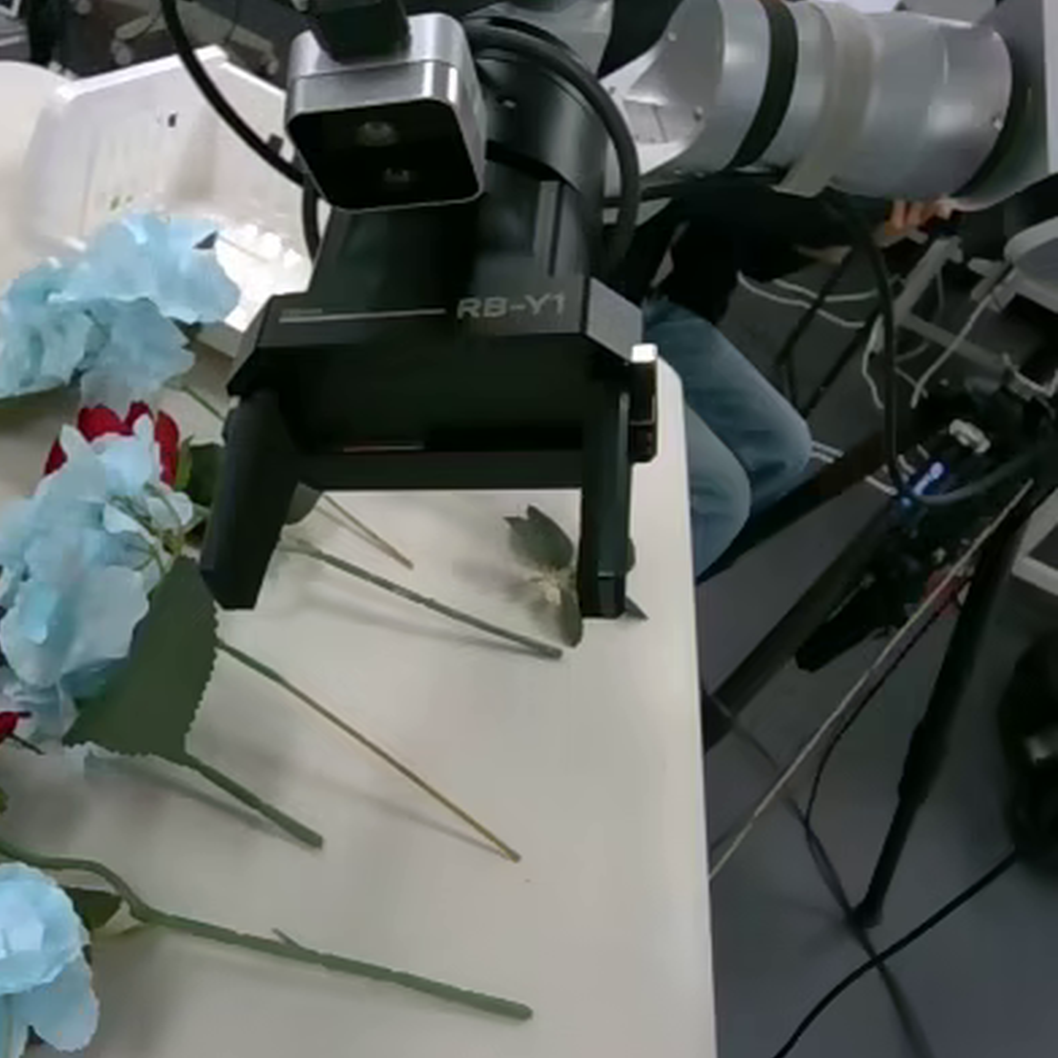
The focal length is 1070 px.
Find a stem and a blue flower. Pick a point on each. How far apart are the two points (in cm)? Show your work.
Stem: at (253, 664), depth ≈ 54.2 cm
Blue flower: at (14, 951), depth ≈ 30.5 cm
Gap in the image plane ≈ 7.4 cm
Depth gap = 54.2 - 30.5 = 23.7 cm
Distance = √(gap in the image plane² + depth gap²) = √(7.4² + 23.7²) = 24.8 cm
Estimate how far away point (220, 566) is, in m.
0.29
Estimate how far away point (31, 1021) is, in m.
0.32
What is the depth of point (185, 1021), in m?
0.40
